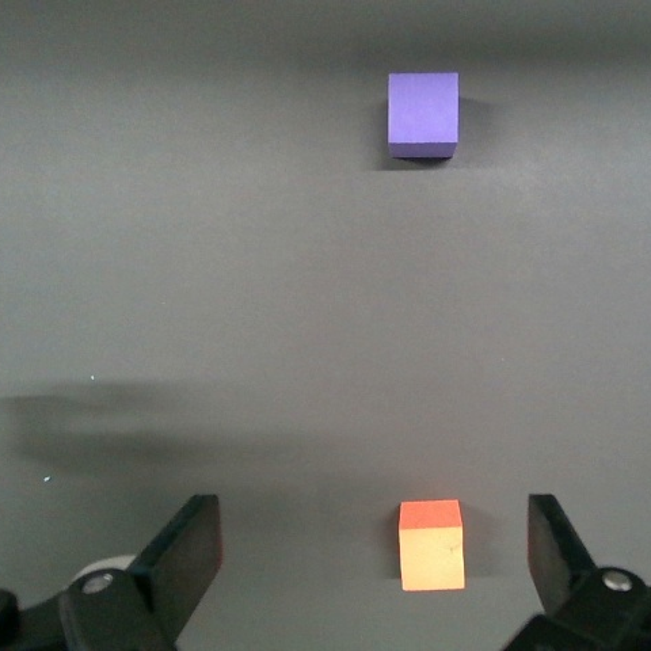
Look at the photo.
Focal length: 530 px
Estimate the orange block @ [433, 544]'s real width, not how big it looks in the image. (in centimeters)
Approximately 6.3 cm.
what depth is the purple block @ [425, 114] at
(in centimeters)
The depth is 46.3 cm.
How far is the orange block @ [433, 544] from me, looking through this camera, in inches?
About 19.8 in.
